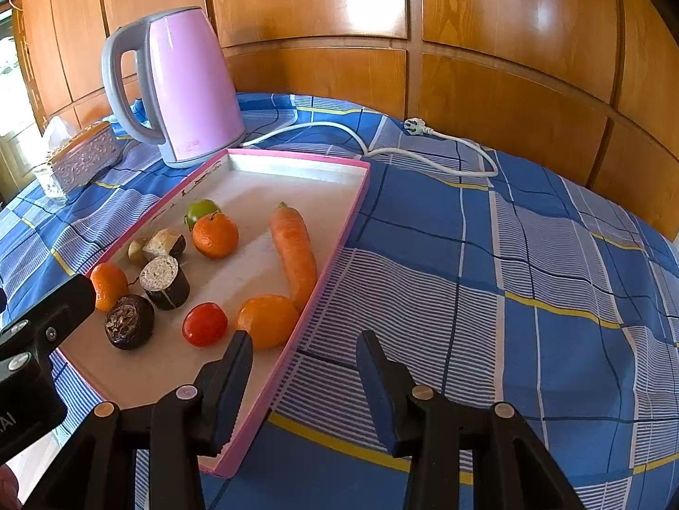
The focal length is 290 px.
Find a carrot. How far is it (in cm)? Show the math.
Location: (290, 236)
Edges: (282, 260), (311, 250)
Apparent size = sqrt((311 - 282)^2 + (260 - 250)^2) = 31 px
Physical size ≈ 2.3 cm
Depth = focal length * physical size / apparent size = 290 * 2.3 / 31 = 21.5 cm
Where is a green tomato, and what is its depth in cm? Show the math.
Location: (199, 209)
Edges: (185, 220), (214, 202)
Apparent size = sqrt((214 - 185)^2 + (220 - 202)^2) = 34 px
Physical size ≈ 3.1 cm
Depth = focal length * physical size / apparent size = 290 * 3.1 / 34 = 26.4 cm
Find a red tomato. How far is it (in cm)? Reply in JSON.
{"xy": [204, 325], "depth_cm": 17.2}
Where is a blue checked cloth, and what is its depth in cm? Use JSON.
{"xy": [518, 287], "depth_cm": 20.2}
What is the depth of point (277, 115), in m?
0.499
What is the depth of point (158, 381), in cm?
16.2
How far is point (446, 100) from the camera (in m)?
0.380
